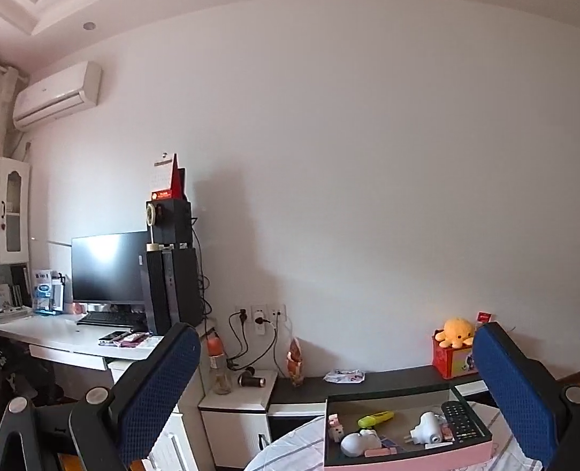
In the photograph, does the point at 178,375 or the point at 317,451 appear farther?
the point at 317,451

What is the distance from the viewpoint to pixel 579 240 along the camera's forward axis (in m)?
1.41

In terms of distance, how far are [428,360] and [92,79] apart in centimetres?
259.6

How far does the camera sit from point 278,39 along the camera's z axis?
5.393 feet

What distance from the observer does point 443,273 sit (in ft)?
4.95

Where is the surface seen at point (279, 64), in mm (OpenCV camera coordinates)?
(-80, -929, 1637)

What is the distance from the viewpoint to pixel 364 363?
153.8 centimetres

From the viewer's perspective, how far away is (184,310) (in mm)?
1362

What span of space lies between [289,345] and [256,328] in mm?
180

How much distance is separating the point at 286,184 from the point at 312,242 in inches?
12.27

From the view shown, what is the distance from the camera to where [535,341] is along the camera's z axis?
4.689 ft

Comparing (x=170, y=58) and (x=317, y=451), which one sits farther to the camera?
(x=170, y=58)

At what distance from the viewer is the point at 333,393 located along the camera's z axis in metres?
1.35

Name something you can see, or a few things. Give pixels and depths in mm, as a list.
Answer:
- pink box (406, 465): 401 mm
- yellow-green marker (375, 419): 563 mm
- black remote (459, 418): 479 mm
- low black-and-white cabinet (395, 380): 1389 mm
- orange plush octopus (454, 332): 1319 mm
- white rounded gadget (360, 442): 460 mm

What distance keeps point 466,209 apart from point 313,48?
1209 mm

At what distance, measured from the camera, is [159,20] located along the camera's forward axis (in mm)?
1732

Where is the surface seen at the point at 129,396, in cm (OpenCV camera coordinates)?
(-4.5, 4.3, 7.4)

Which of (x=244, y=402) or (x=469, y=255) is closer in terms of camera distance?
(x=244, y=402)
